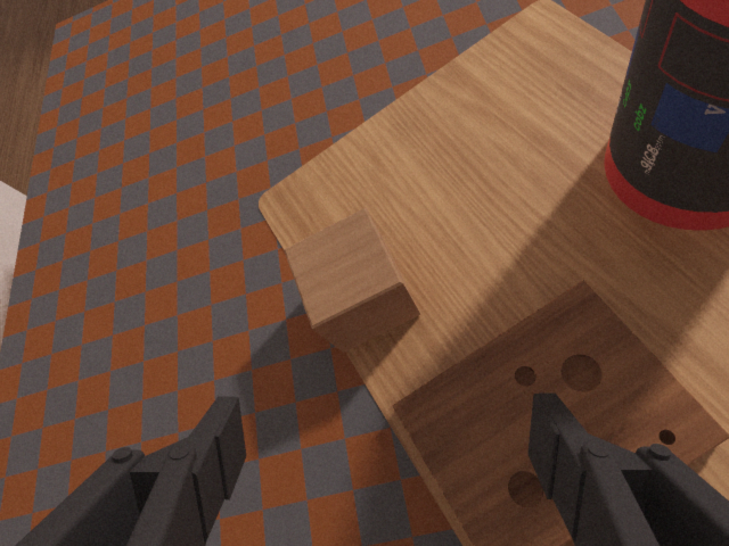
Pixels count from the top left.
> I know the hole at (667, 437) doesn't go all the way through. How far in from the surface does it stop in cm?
0.5
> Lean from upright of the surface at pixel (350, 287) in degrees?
90
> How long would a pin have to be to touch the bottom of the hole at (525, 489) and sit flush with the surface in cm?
0.4
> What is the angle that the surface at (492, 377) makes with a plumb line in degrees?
90
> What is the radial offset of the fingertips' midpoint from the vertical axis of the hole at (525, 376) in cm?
5.1
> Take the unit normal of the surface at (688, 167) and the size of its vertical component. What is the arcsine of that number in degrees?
0
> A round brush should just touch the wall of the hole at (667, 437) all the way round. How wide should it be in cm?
0.5
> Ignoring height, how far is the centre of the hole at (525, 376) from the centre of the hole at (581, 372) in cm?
2.0
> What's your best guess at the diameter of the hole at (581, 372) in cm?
1.4
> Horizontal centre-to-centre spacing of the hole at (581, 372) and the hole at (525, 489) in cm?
4.7
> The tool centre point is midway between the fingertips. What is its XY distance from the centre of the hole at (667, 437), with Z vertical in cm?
9.0
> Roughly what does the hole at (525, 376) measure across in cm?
0.8
